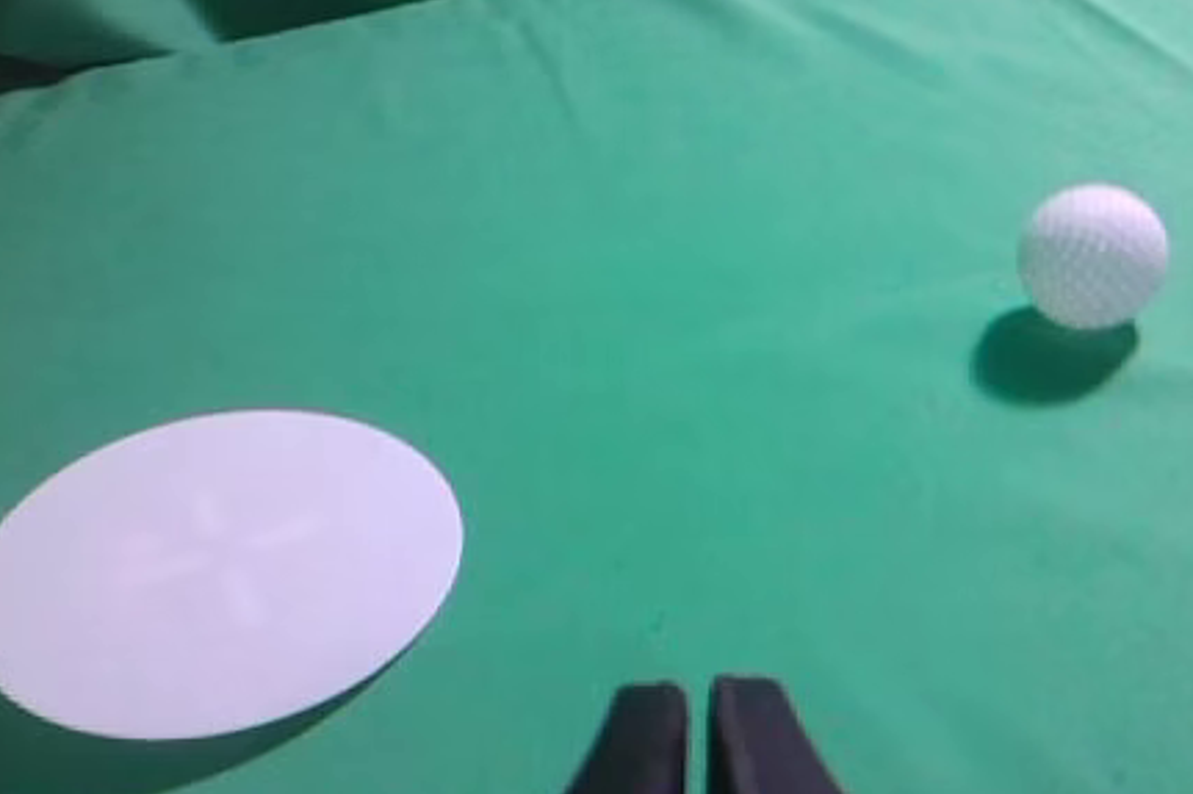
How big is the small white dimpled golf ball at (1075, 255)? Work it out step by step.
True span ≈ 3.8 cm
Edge pixels: (1020, 255), (1166, 255)
Apparent span = 1166 - 1020 = 146 px
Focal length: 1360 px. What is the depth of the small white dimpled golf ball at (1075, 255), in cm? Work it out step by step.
Distance = focal length · true span / apparent span = 1360 · 3.8 / 146 = 35.4 cm
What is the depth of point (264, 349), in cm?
43.8
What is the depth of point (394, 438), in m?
0.381
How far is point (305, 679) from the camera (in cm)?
31.2
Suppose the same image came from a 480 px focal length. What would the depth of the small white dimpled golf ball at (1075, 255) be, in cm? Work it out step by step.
Distance = focal length · true span / apparent span = 480 · 3.8 / 146 = 12.5 cm
